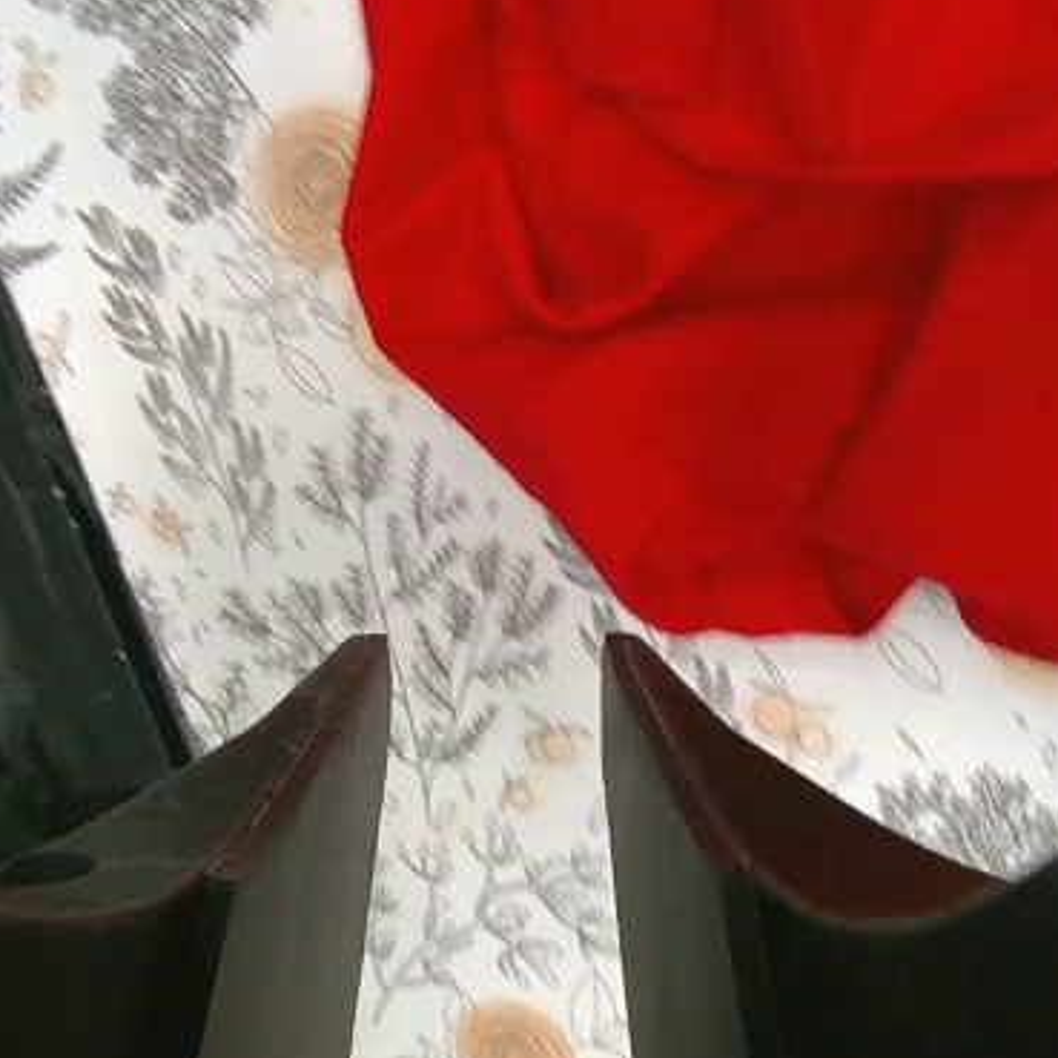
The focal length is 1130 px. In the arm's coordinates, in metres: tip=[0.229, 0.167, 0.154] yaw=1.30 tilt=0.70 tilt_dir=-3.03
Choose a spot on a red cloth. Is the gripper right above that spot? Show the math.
Red cloth: at (875, 205)
Spot straight below the gripper: (648, 495)
Error right in the picture ~ 0.044 m
Error up in the picture ~ 0.062 m
Picture right, in the arm's axes = (cos(yaw), sin(yaw)) = (cos(1.30), sin(1.30)) = (0.267, 0.964)
Picture up, in the arm's axes = (-sin(yaw), cos(yaw)) = (-0.964, 0.267)
Move = error right * picture right + error up * picture up = 0.044 * (0.267, 0.964) + 0.062 * (-0.964, 0.267) = (-0.048, 0.059) m
New position = tip + move = (0.229, 0.167) + (-0.048, 0.059) = (0.181, 0.226) m
Distance to move = sqrt((-0.048)**2 + 0.059**2) = 0.076 m
Lined up (within 0.02 m)? 0.076 >= 0.02, so no
